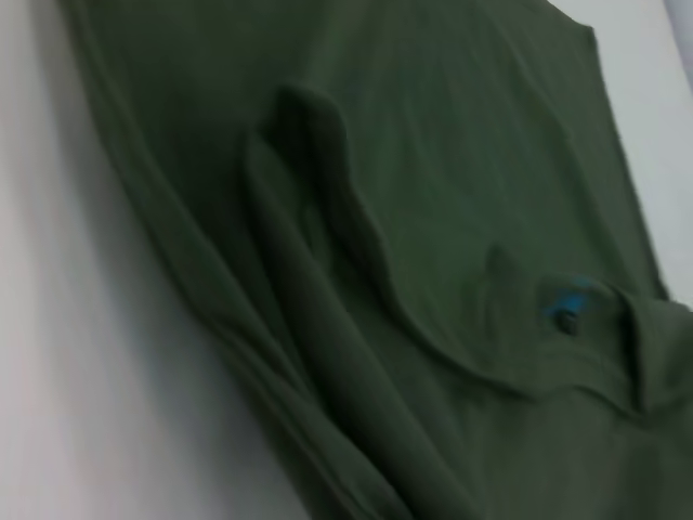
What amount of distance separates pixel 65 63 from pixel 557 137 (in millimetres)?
353

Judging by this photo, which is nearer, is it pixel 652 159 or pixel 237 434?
pixel 237 434

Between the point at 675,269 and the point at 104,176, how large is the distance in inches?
20.41

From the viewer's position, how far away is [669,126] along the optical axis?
27.91 inches

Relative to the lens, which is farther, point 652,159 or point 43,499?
point 652,159

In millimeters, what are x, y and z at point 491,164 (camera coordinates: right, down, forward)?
(91, -59, 394)

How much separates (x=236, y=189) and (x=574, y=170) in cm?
30.9

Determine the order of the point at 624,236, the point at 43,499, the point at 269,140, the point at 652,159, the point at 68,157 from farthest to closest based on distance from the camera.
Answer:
1. the point at 652,159
2. the point at 624,236
3. the point at 269,140
4. the point at 68,157
5. the point at 43,499

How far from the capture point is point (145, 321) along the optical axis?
0.665 ft

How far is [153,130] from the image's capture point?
228mm

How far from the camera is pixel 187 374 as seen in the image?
208 millimetres

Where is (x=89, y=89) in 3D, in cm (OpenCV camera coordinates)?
(-8.0, -5.6, 21.3)

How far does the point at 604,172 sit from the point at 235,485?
41.2cm

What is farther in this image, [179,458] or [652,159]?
[652,159]

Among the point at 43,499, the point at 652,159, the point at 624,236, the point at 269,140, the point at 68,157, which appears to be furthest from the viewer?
the point at 652,159

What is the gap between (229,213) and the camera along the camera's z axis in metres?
0.239

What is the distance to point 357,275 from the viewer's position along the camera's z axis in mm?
287

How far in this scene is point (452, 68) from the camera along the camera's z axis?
0.397 m

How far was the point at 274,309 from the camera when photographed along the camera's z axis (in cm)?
24.2

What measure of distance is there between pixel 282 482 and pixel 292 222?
9.5 cm

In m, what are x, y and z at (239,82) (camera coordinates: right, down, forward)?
(-0.039, -0.072, 0.262)

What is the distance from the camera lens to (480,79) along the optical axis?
1.371ft

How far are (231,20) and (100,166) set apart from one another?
0.319 ft
